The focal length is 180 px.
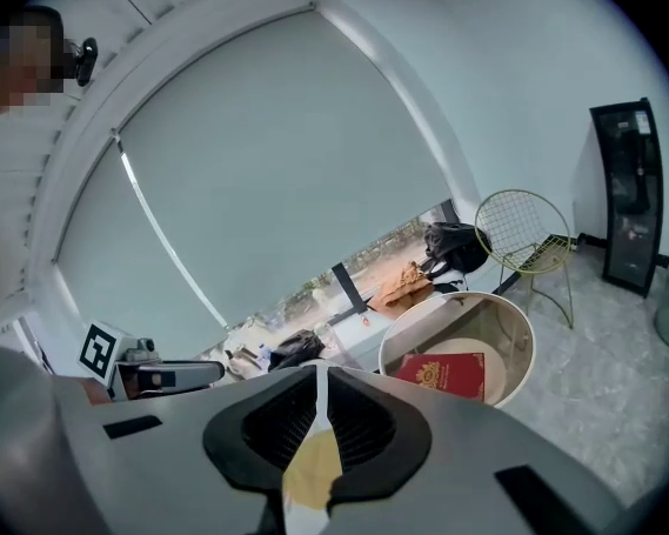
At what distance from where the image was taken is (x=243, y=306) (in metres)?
1.003

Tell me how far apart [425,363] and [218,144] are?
1426 mm

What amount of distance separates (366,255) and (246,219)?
0.828m

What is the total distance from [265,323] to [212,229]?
3.049 feet

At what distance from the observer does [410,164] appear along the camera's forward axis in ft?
3.161

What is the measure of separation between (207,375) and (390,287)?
1.033 m

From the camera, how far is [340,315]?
1214mm

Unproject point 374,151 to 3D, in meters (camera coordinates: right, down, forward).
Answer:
(0.234, -0.673, 0.919)

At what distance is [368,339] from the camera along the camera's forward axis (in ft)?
3.101

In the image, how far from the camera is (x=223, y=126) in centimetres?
75.6

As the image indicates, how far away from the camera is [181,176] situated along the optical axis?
0.773m

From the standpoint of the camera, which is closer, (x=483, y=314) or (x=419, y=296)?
(x=483, y=314)

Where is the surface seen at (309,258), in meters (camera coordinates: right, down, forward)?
(-0.140, -0.054, 1.000)

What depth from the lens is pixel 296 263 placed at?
997mm

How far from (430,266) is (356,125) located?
948 mm

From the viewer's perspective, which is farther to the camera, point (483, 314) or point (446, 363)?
point (483, 314)

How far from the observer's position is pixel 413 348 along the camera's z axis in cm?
84.3

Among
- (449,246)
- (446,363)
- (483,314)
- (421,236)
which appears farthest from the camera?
(421,236)

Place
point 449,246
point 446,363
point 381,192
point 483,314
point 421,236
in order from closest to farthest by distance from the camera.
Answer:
point 446,363, point 483,314, point 449,246, point 381,192, point 421,236

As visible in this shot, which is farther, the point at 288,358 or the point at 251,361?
the point at 251,361

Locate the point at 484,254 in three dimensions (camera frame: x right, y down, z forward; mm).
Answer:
(875, -85, 862)

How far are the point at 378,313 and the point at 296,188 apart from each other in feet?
2.884

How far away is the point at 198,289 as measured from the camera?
933 millimetres
